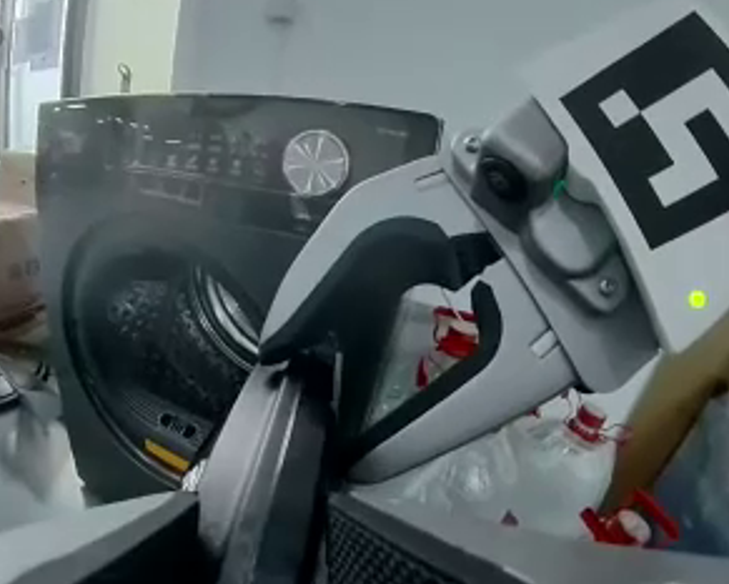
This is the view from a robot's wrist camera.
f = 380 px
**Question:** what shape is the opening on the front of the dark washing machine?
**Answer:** round

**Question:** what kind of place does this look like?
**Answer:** it looks like an indoor room with pale walls and a dark front-loading washing machine.

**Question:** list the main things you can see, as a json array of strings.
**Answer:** ["washing machine", "robot gripper", "black and white square marker", "clear plastic containers with red tops", "cardboard box"]

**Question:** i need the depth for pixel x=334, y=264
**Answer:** 6.4 inches.

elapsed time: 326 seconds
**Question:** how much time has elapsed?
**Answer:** 326 seconds have elapsed.

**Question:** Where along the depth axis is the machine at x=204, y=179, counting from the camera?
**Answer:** Estimated at 14.7 inches.

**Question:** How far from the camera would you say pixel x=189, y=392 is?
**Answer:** It's about 21.4 inches away.

